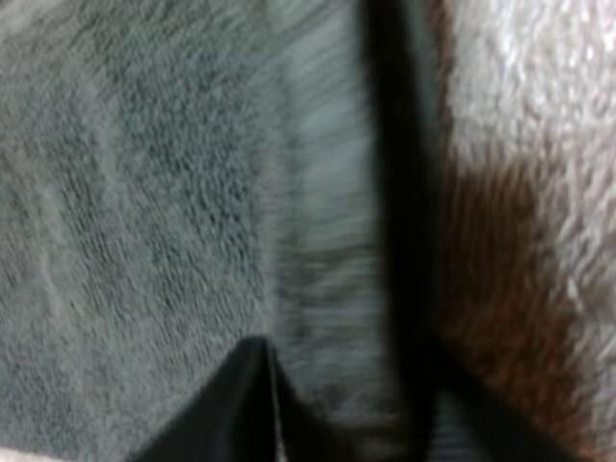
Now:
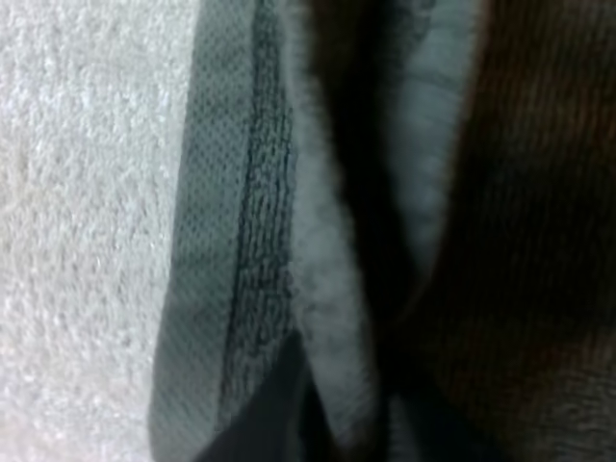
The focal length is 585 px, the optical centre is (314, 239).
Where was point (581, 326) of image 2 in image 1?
out of view
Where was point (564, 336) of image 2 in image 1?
out of view
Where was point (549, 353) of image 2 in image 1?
out of view
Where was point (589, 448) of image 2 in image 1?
out of view
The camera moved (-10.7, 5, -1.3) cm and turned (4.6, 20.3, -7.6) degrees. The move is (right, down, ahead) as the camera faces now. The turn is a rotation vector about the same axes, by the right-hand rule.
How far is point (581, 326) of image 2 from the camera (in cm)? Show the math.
In image 1: out of view, so can't triangulate
Depth ≈ 12.6 cm
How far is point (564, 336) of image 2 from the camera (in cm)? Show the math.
In image 1: out of view, so can't triangulate
Depth ≈ 12.7 cm
